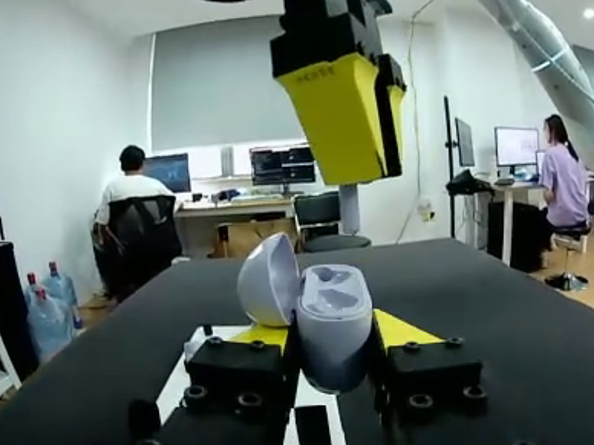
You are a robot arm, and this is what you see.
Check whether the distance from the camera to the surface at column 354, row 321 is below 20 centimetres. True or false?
True

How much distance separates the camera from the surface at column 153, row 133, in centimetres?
Looks like 291.7 centimetres.

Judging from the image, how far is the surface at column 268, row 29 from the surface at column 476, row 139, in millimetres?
Somewhere around 2322 millimetres.

